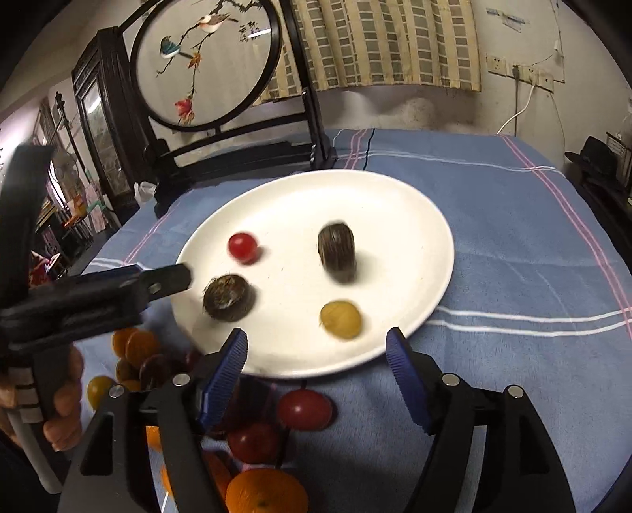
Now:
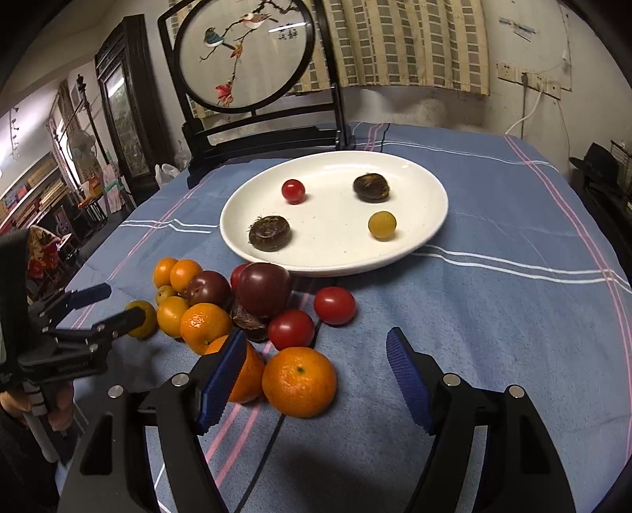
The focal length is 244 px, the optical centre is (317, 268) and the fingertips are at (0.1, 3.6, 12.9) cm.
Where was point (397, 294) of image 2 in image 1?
[387, 383]
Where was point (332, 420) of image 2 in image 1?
out of view
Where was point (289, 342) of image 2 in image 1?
[251, 459]
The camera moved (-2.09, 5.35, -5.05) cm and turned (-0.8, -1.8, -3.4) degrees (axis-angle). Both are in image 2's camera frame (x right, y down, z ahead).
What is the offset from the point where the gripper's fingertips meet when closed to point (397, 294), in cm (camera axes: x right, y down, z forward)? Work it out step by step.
Match in image 1: (387, 383)
Lens distortion: too large to triangulate
Depth by eye: about 18.6 cm
Right of the camera: about 6.4 cm
Down from the camera: about 2.1 cm
From the fingertips = (right, down, depth) - fingertips = (6.4, 2.1, 18.6) - (0.1, 3.6, 12.9) = (6.3, -1.5, 5.7) cm
Would the fingertips close on that exact spot? no
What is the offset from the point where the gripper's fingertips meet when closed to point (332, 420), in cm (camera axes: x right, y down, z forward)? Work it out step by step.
Match in image 1: out of view, so can't triangulate
Depth by eye: about 12.8 cm
Right of the camera: about 0.9 cm
Down from the camera: about 9.4 cm
From the fingertips = (right, down, depth) - fingertips = (0.9, 9.4, 12.8) - (0.1, 3.6, 12.9) = (0.8, 5.8, -0.1) cm
Would the fingertips close on that exact spot? no
